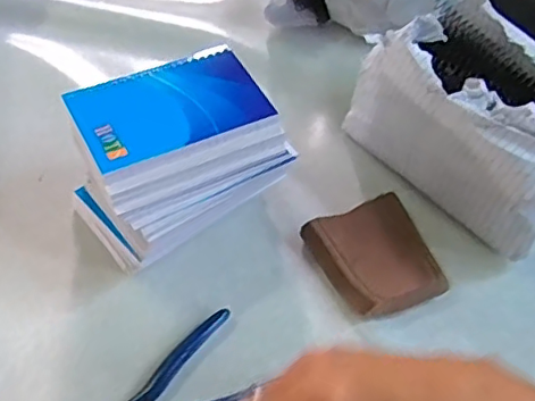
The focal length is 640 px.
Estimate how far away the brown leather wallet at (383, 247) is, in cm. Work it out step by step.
Opposite edges: (346, 212), (405, 310)
Actual size ≈ 8.7 cm
Size in the image = √((405 − 346)² + (310 − 212)²) = 114 px
Depth = focal length × actual size ÷ size in the image = 640 × 8.7 ÷ 114 = 48.8 cm
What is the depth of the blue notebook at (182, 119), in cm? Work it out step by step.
Opposite edges: (80, 136), (251, 77)
Actual size ≈ 12.6 cm
Size in the image = √((251 − 80)² + (136 − 77)²) = 181 px
Depth = focal length × actual size ÷ size in the image = 640 × 12.6 ÷ 181 = 44.6 cm
